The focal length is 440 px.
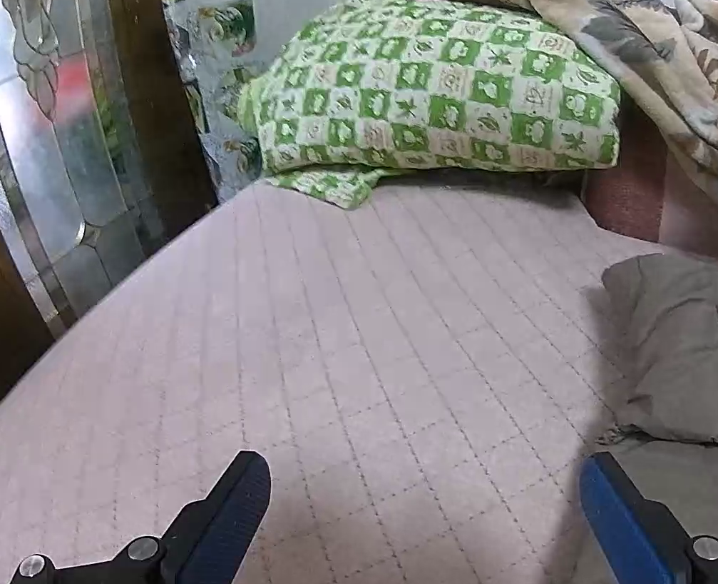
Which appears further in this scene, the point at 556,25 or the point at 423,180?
the point at 423,180

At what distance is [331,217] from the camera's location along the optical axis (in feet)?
1.75

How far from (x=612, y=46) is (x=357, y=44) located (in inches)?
12.34

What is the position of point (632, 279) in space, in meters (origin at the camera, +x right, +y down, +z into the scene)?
(0.205, -0.014, 0.286)

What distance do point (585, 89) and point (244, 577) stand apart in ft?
1.62

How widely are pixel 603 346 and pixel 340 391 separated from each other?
0.675 ft

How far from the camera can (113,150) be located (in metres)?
0.78

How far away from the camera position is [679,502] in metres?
0.16

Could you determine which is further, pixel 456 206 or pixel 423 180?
pixel 423 180

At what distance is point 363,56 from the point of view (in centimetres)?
50.5

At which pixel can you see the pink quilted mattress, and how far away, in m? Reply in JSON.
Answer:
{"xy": [320, 323], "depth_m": 0.374}

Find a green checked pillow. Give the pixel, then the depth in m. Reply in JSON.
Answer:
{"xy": [435, 87], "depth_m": 0.448}

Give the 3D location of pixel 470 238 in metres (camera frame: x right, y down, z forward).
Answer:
(0.117, -0.057, 0.452)

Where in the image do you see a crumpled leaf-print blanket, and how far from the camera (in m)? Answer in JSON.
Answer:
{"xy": [699, 51], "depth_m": 0.367}

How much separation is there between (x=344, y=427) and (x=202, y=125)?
0.76 m

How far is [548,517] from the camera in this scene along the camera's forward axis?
198 mm

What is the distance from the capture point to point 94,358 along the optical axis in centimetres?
38.9

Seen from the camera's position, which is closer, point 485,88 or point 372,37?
point 485,88

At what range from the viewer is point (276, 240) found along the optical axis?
51.7cm

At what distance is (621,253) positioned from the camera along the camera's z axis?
1.397ft
